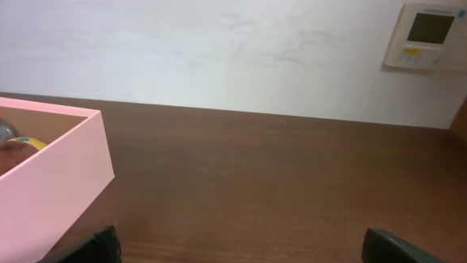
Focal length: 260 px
Which way should I jog the tool to line it up with the brown plush toy, left or right? -> Left
Where along the depth axis is the brown plush toy, counting from the camera, in mm? No need to be exact. -> Around 247 mm
